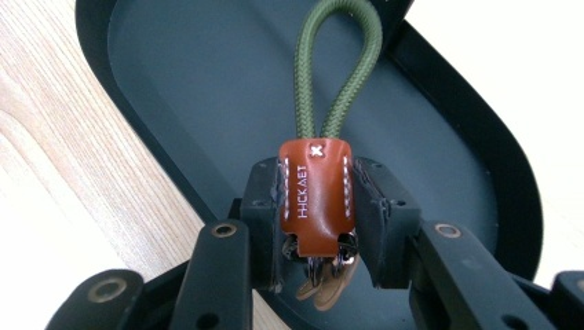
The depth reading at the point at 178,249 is seventeen centimetres.
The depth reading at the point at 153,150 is eighteen centimetres.
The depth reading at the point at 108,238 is seventeen centimetres.
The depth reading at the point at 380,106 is nineteen centimetres.
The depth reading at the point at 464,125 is eighteen centimetres.
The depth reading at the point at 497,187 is seventeen centimetres.
